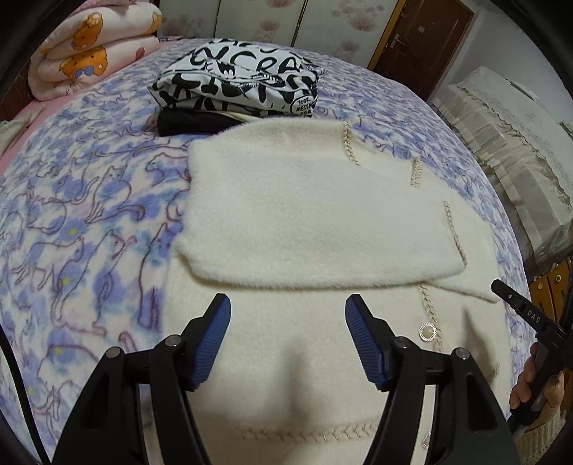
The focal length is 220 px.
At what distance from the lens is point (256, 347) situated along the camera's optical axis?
0.547 feet

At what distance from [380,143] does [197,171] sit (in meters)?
0.362

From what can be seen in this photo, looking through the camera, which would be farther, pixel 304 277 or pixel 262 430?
pixel 304 277

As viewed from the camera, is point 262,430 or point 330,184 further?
point 330,184

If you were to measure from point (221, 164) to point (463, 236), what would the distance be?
42.5cm

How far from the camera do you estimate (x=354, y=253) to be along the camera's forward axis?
23.5 centimetres

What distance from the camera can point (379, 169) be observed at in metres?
0.342

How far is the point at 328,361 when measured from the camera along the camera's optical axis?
17.2 cm

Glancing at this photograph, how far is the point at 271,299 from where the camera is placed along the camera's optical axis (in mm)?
190

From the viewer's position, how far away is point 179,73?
235 mm

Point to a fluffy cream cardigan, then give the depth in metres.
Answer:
[304,222], 0.239 metres

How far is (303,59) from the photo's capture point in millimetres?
386

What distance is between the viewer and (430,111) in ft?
2.601

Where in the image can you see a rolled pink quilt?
(90, 47)

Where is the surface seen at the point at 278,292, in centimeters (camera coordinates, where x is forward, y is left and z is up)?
(19.5, 0.7, -4.5)

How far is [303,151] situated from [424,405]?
0.368m

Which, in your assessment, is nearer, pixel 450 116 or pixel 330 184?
pixel 330 184

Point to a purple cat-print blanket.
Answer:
[79,222]

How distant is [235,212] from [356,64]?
2094 millimetres

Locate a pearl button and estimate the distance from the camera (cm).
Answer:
[427, 331], 20.2 cm

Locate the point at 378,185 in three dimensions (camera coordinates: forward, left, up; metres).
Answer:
(0.295, -0.135, 0.084)
